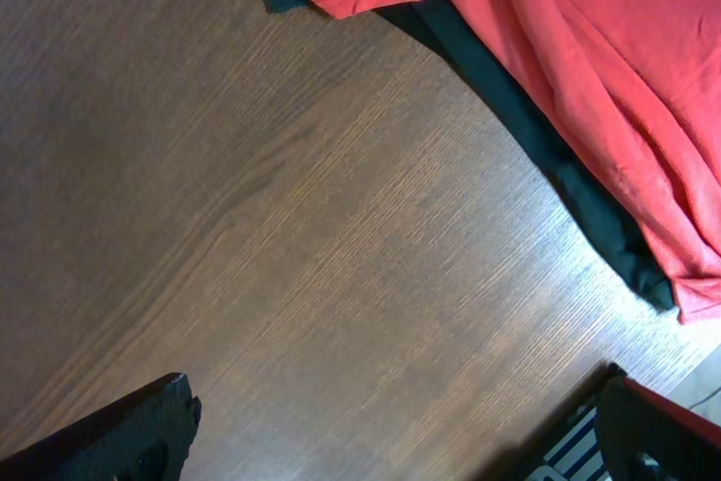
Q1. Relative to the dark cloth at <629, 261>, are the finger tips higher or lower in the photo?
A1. Lower.

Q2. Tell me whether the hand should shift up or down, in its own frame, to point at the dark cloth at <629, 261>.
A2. Down.

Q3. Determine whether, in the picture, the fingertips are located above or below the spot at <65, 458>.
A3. Above.

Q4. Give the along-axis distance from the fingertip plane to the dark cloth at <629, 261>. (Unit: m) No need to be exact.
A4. ~0.24 meters.

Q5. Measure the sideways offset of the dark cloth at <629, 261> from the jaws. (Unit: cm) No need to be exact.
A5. Right by 19 centimeters.

